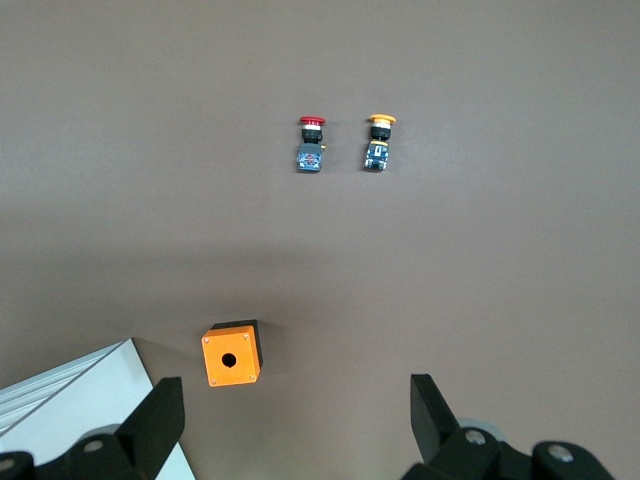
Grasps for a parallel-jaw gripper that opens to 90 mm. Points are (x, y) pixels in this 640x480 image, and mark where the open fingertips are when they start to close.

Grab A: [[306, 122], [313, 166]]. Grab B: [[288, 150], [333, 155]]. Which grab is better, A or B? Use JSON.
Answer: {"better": "B", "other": "too_narrow"}

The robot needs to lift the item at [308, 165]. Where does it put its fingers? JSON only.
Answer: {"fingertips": [[294, 143], [328, 146]]}

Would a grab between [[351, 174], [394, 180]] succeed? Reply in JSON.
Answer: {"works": false, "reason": "misses"}

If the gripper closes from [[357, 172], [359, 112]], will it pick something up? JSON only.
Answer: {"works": false, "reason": "slips"}

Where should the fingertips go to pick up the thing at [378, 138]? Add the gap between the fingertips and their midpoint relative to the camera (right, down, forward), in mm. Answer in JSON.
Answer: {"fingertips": [[361, 142], [393, 145]], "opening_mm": 49, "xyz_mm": [82, -146, 578]}

